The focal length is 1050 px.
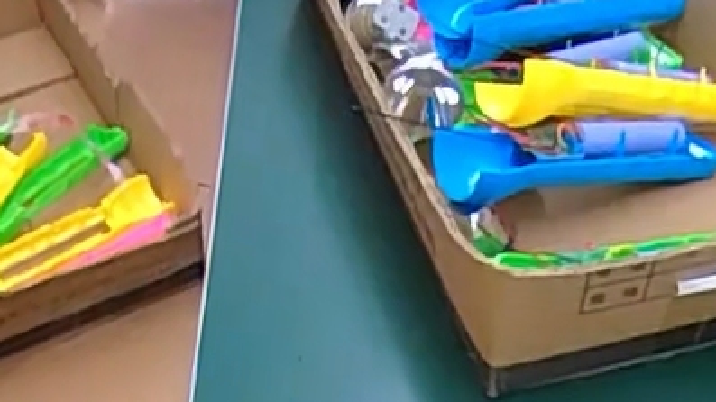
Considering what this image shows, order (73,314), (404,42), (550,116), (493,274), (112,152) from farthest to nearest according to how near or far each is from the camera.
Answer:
(112,152) → (73,314) → (404,42) → (550,116) → (493,274)

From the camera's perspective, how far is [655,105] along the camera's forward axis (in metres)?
0.55

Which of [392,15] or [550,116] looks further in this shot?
[392,15]

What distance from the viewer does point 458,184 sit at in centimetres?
54.3

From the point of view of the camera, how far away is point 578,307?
444 millimetres

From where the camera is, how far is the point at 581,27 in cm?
62.9

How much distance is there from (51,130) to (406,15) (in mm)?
393

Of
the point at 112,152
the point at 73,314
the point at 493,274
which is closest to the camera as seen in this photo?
the point at 493,274

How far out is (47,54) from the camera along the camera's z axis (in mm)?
1002

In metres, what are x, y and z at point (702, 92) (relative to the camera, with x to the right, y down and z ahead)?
(0.185, -0.058, 0.569)

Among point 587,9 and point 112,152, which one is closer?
point 587,9

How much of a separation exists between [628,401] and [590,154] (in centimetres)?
13.0

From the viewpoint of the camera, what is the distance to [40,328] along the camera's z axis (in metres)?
0.74

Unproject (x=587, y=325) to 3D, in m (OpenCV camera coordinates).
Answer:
(0.100, 0.054, 0.453)

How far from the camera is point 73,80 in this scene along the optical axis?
38.25 inches

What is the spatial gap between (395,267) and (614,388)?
146 millimetres

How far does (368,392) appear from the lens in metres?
0.51

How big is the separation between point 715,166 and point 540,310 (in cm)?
17.6

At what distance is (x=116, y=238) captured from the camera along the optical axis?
76.8cm

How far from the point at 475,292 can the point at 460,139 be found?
10.7cm

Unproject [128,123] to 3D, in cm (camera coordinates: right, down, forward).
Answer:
(-19.3, -6.5, 88.7)

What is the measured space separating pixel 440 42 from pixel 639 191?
0.15 metres

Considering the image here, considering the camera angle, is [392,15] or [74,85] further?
[74,85]
